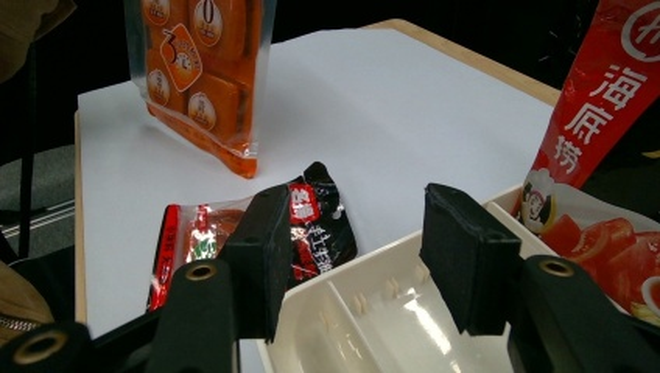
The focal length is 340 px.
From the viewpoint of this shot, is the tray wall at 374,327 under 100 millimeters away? No.
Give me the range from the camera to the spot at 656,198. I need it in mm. Somewhere near 152 millimeters.
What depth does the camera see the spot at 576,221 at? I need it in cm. Maybe 18.7 centimeters.
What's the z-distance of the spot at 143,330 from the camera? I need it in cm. I'd estimate 6.3 centimeters.
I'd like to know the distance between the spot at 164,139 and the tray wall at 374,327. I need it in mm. It's about 317 millimeters.
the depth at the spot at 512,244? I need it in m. Close to 0.069 meters.
